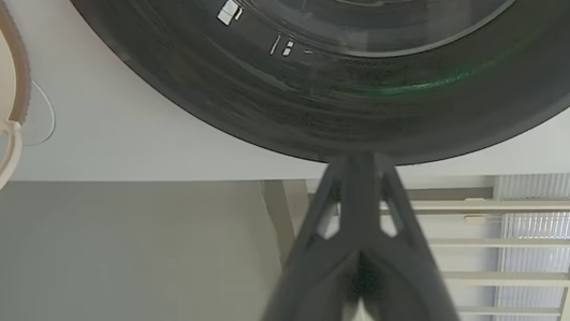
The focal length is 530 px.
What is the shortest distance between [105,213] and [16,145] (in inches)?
17.64

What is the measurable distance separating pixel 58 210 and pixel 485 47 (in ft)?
2.166

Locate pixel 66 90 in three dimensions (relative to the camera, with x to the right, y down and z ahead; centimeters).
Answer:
(-21.6, -7.1, 55.4)

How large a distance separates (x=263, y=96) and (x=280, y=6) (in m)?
0.082

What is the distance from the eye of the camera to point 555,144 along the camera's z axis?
489mm

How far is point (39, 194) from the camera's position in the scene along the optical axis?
0.779 metres

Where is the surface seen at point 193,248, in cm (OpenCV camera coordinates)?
(-20.1, 20.3, 126.3)

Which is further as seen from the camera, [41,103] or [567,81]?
[41,103]

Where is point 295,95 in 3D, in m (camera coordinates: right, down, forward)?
(0.012, -0.057, 0.458)

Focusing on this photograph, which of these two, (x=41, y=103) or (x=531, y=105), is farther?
(x=41, y=103)

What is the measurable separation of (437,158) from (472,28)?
120 millimetres

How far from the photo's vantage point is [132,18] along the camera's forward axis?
42.7cm

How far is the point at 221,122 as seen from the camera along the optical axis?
481mm

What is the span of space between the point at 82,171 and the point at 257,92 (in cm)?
27.2

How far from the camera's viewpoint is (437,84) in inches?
17.05

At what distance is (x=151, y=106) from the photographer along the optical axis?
54.8 cm

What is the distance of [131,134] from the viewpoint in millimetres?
576

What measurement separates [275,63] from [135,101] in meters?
0.170

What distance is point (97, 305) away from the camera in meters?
0.906

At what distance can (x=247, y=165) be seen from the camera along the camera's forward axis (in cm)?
57.3
